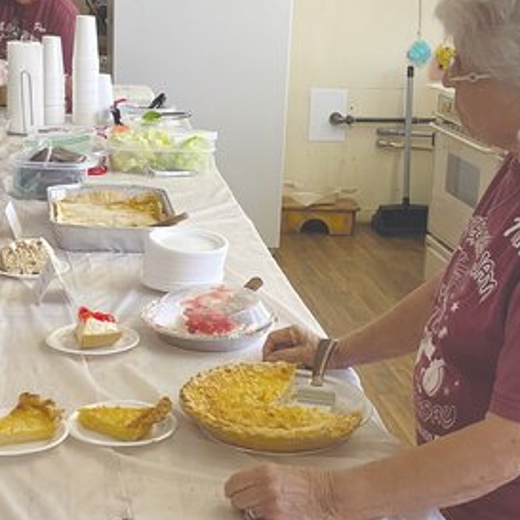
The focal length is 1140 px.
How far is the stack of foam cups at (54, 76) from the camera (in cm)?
369.5
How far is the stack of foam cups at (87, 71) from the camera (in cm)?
375.4
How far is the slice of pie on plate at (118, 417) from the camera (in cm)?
151.6
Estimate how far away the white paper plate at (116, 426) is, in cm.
151.1
